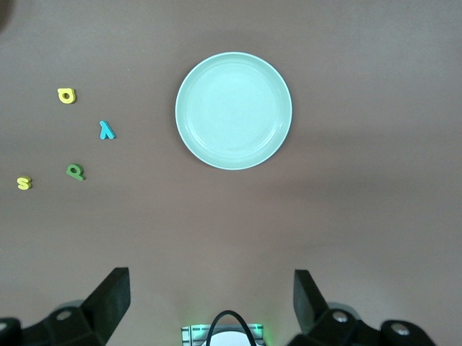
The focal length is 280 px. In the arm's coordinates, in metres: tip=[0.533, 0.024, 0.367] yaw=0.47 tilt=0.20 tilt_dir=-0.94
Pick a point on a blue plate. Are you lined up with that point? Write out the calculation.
Blue plate: at (233, 109)
Spot straight below the gripper: (218, 144)
Offset right in the picture: about 0.029 m
Offset up in the picture: about 0.063 m
Picture right, in the arm's axes = (cos(yaw), sin(yaw)) = (cos(0.47), sin(0.47)) = (0.892, 0.453)
Picture up, in the arm's axes = (-sin(yaw), cos(yaw)) = (-0.453, 0.892)
Move = offset right * picture right + offset up * picture up = 0.029 * (0.892, 0.453) + 0.063 * (-0.453, 0.892) = (-0.003, 0.069) m
Target = tip + move = (0.533, 0.024) + (-0.003, 0.069) = (0.530, 0.093) m
Length of the move = sqrt((-0.003)^2 + 0.069^2) = 0.069 m
Lined up (within 0.02 m)? 0.069 >= 0.02, so no
